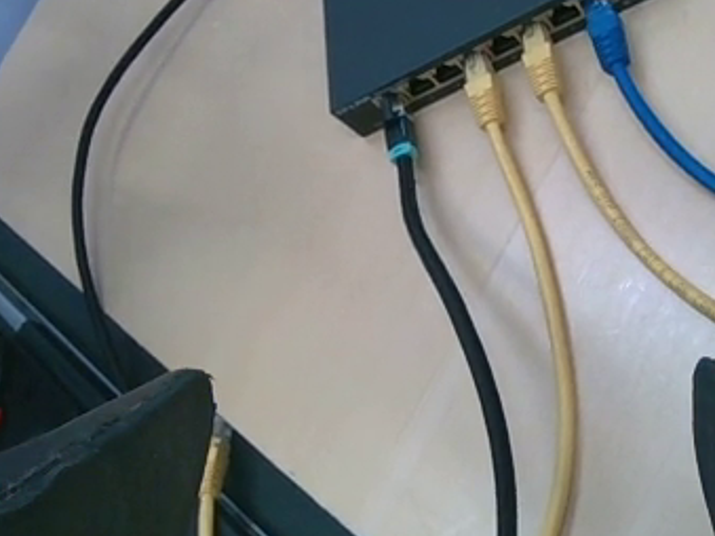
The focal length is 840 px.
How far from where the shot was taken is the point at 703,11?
0.312m

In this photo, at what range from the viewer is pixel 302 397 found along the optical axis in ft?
1.225

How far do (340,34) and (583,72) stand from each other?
124 mm

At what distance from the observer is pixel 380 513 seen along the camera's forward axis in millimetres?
328

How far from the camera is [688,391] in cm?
26.7

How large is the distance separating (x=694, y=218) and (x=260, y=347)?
0.209 meters

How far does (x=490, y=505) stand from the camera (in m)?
0.299

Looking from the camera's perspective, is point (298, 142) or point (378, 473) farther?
point (298, 142)

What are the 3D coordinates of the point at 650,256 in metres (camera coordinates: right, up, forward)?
(0.105, 0.004, 0.288)

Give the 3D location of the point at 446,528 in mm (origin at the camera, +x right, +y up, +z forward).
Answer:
(33, -97, 308)

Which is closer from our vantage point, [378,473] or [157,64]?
[378,473]

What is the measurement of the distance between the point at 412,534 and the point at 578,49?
0.684 feet

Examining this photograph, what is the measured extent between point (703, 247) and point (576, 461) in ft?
0.286

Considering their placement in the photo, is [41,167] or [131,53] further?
[41,167]

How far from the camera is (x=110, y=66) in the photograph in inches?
22.82

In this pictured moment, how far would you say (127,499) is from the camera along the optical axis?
0.119m

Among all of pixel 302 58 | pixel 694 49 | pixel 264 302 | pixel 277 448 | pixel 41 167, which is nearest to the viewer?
pixel 694 49

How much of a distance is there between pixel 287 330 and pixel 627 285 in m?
0.164

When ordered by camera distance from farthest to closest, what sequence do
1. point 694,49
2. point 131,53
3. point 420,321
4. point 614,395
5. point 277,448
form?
point 131,53 > point 277,448 > point 420,321 > point 694,49 > point 614,395

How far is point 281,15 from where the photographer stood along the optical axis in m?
0.481

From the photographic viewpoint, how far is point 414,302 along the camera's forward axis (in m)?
0.353

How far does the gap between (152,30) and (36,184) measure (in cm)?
13.6

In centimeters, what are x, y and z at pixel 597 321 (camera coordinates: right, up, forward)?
(8.8, -2.0, 29.6)
